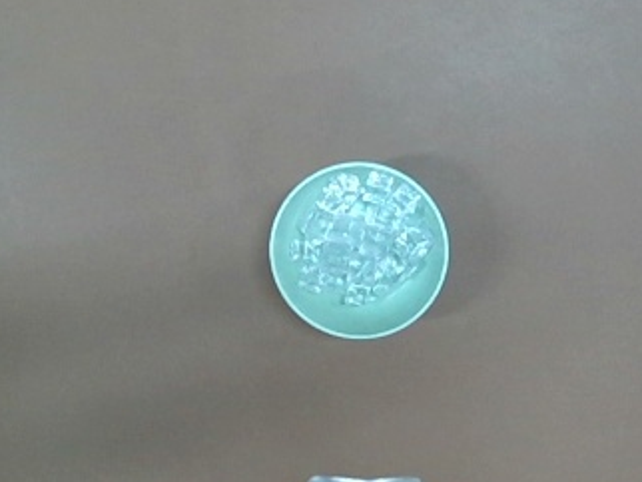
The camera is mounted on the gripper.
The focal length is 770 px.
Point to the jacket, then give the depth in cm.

The camera can't see the jacket from here.

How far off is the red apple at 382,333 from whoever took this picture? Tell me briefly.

I don't see any red apple in this image.

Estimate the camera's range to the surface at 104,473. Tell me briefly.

Close to 69.3 centimeters.

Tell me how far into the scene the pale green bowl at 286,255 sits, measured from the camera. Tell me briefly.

Around 61.5 centimeters.

